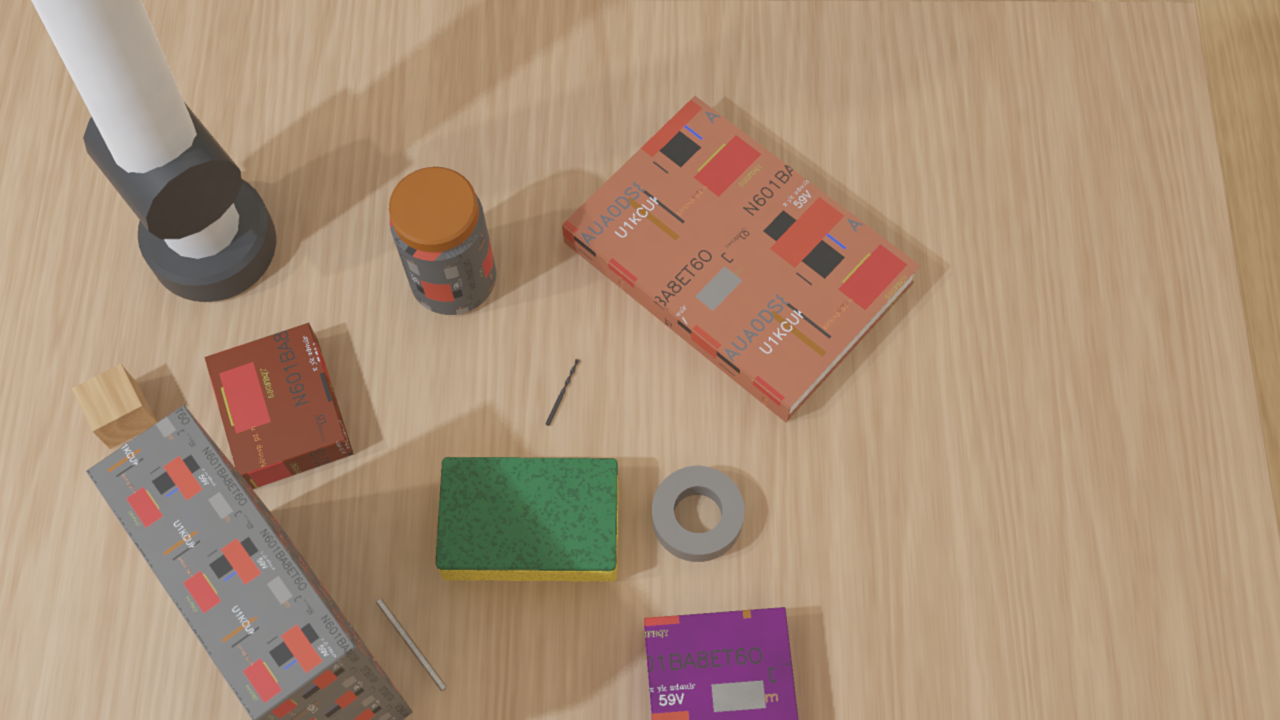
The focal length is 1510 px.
Say how far the box at (x=241, y=580) is from the cube at (x=114, y=406). Give it in mm. Reply in plain English. Answer: Somewhere around 269 millimetres.
The box at (x=241, y=580) nearer to the lens than the spot at pixel (x=540, y=485)? Answer: Yes
Which has the larger distance to the camera, the spot at pixel (x=703, y=163) or the spot at pixel (x=660, y=683)? Reply in plain English. Answer: The spot at pixel (x=703, y=163), by depth.
Camera-to-cube at (x=114, y=406) range in mm? Reply in plain English. Answer: I'd say 995 millimetres.
What is the depth value of the spot at pixel (x=21, y=437) in mm? Reply in plain English. Answer: Roughly 1025 millimetres from the viewpoint.
From the camera's point of view, which is nearer: the spot at pixel (x=269, y=12) or the spot at pixel (x=298, y=545)? Reply in plain English. Answer: the spot at pixel (x=298, y=545)
Work out how far the spot at pixel (x=751, y=641) is from the camera's viewpoint. Give it in mm. Reply in plain English. Answer: Somewhere near 938 millimetres.
